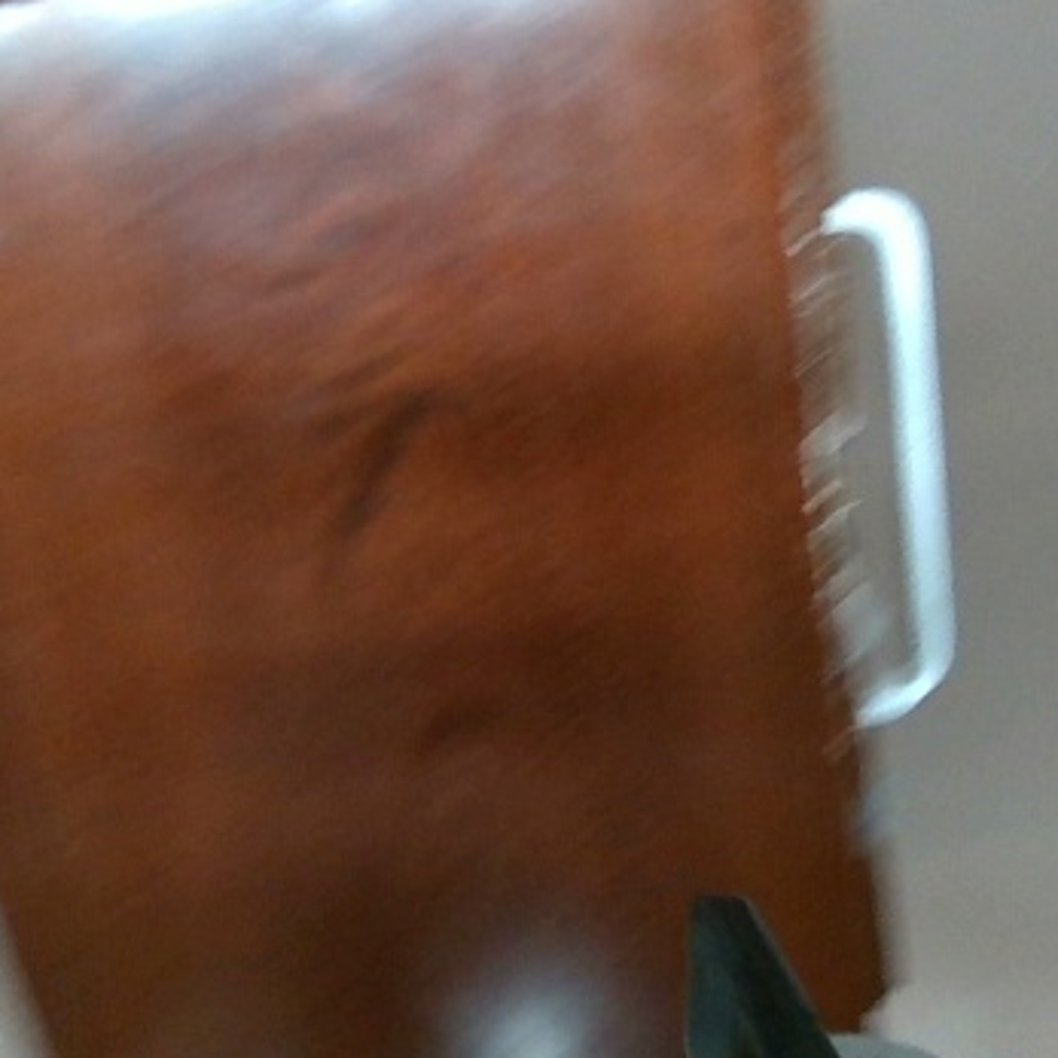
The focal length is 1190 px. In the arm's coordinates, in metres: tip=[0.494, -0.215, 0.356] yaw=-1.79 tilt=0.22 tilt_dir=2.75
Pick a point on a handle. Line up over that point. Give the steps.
Handle: at (873, 218)
Going straight down, the gripper lands at: (399, 535)
Offset right in the picture ~ 0.188 m
Offset up in the picture ~ 0.059 m
Picture right, in the arm's axes = (cos(yaw), sin(yaw)) = (cos(-1.79), sin(-1.79)) = (-0.217, -0.976)
Picture up, in the arm's axes = (-sin(yaw), cos(yaw)) = (0.976, -0.217)
Move = offset right * picture right + offset up * picture up = 0.188 * (-0.217, -0.976) + 0.059 * (0.976, -0.217) = (0.017, -0.196) m
New position = tip + move = (0.494, -0.215) + (0.017, -0.196) = (0.511, -0.411) m
Length of the move = sqrt(0.017**2 + (-0.196)**2) = 0.197 m
Lined up to begin with (within 0.02 m)? 0.197 >= 0.02, so no
